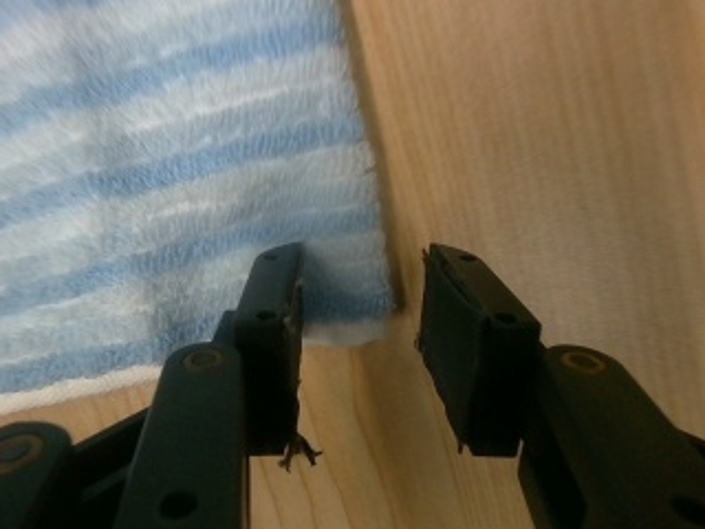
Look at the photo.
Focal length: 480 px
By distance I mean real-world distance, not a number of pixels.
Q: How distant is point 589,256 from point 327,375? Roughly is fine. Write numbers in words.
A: Seven centimetres
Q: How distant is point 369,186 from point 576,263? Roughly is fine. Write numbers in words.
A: Five centimetres
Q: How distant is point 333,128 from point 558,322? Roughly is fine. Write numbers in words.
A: Seven centimetres
